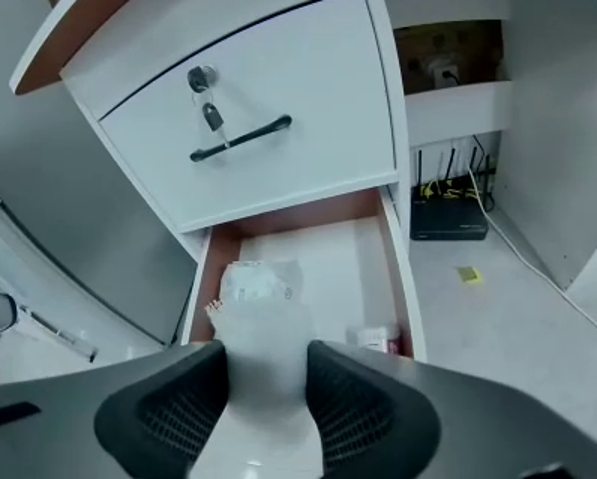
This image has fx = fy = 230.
Find the distance between the spot at pixel (398, 207) and the camera.
(A) 56.2cm
(B) 30.6cm
(B) 30.6cm
Would the key at pixel (212, 114) be more than 7cm from the camera in this shot?
(A) No
(B) Yes
(B) Yes
Less than 200cm from the camera: is that where the black box at pixel (449, 212) is?
(A) No
(B) Yes
(B) Yes
So how far away from us is the black handle at pixel (240, 140) in this picture?
(A) 44.8cm
(B) 20.7cm
(B) 20.7cm
What depth would a depth sensor at the camera report for the spot at pixel (156, 65)?
(A) 23.0cm
(B) 46.3cm
(C) 16.2cm
(D) 32.6cm
(C) 16.2cm
Camera-wise, the spot at pixel (249, 108) or the spot at pixel (384, 170), which is closer?
(A) the spot at pixel (384, 170)
(B) the spot at pixel (249, 108)
(B) the spot at pixel (249, 108)
Who is nearer to the camera, the spot at pixel (335, 296) or the spot at pixel (257, 129)?
(A) the spot at pixel (257, 129)
(B) the spot at pixel (335, 296)
(A) the spot at pixel (257, 129)
Estimate depth: the spot at pixel (321, 72).
(A) 13.0cm
(B) 25.7cm
(C) 18.3cm
(D) 9.3cm
(C) 18.3cm
